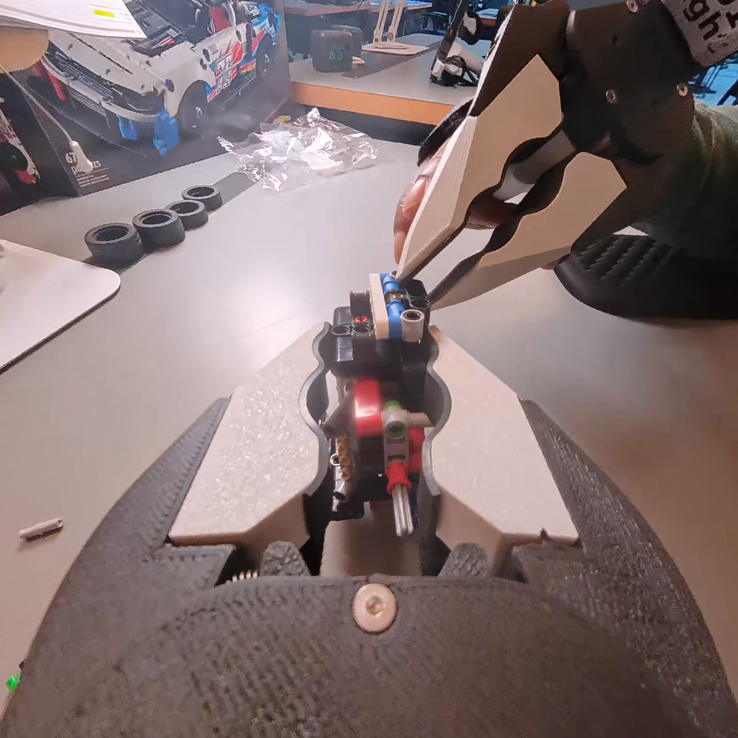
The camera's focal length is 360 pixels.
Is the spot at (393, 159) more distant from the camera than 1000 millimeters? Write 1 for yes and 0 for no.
0
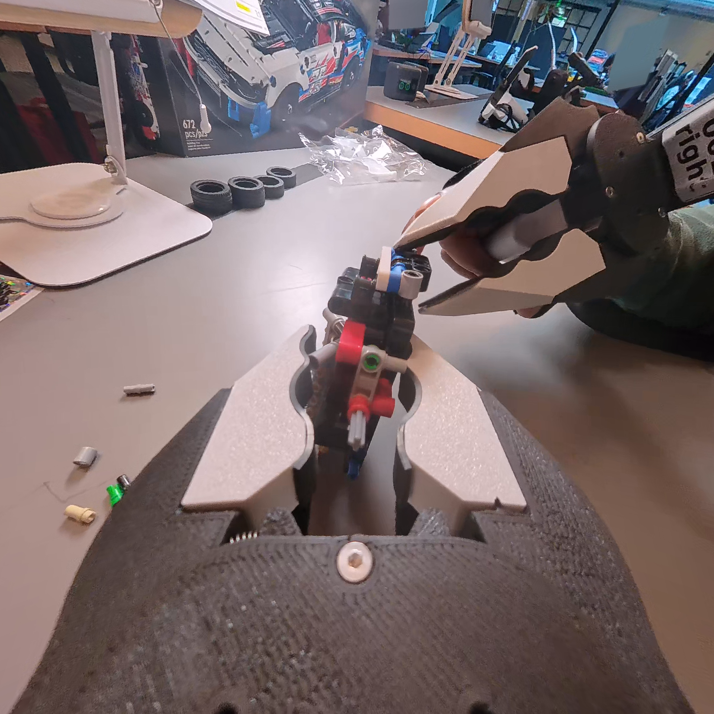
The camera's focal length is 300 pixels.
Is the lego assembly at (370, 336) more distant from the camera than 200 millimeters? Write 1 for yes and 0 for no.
0
